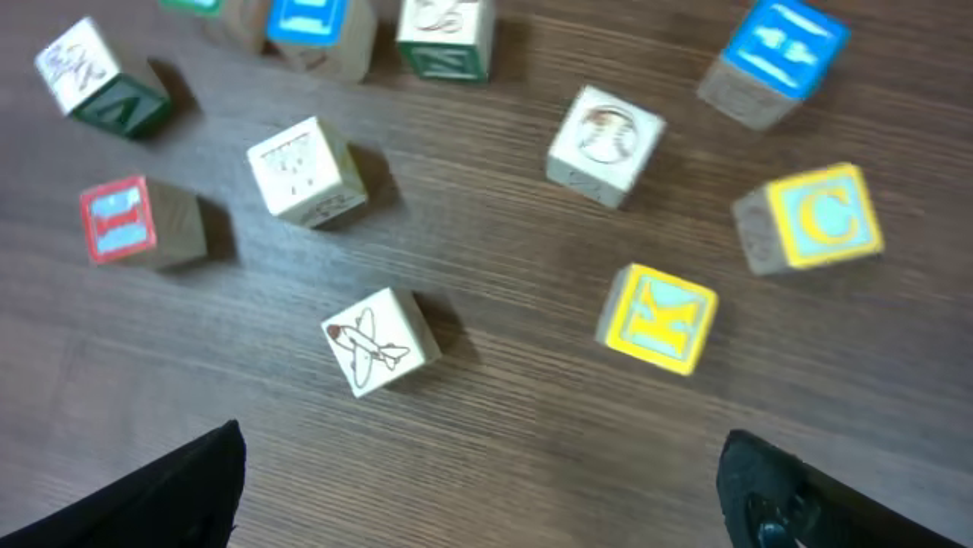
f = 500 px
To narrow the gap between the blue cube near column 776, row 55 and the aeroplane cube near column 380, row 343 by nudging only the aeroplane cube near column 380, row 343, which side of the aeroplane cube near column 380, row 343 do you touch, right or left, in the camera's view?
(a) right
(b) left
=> b
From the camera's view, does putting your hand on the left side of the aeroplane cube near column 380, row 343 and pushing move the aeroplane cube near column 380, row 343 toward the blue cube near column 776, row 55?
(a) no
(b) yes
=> b
